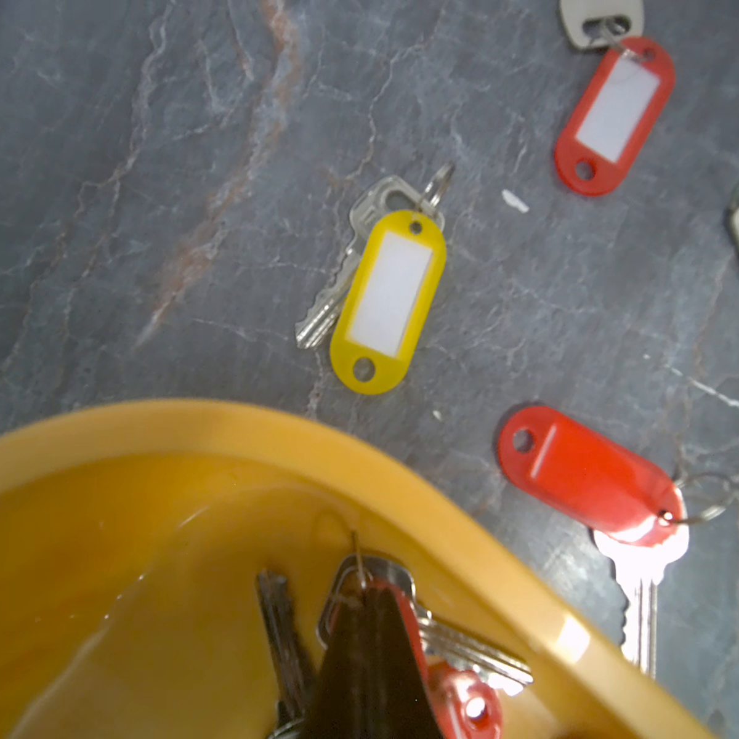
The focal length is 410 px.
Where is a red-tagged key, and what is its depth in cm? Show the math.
Pixel: (577, 470)
Edges: (502, 430), (661, 517)
Size in the image = sqrt((661 - 502)**2 + (517 - 430)**2) = 181 px
Real size ~ 4.5 cm
Distance = focal length * real size / size in the image = 410 * 4.5 / 181 = 10.2 cm
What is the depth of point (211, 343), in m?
0.114
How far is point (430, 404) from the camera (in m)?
0.114
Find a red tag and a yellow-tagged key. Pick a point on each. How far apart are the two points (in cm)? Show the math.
Red tag: pixel (630, 88), depth ~ 12.3 cm
Yellow-tagged key: pixel (392, 290), depth ~ 11.3 cm
Gap across the image ~ 9.2 cm
Depth gap = 12.3 - 11.3 = 1.0 cm
Distance = sqrt(gap across the image**2 + depth gap**2) = sqrt(9.2**2 + 1.0**2) = 9.3 cm
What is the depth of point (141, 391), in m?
0.112
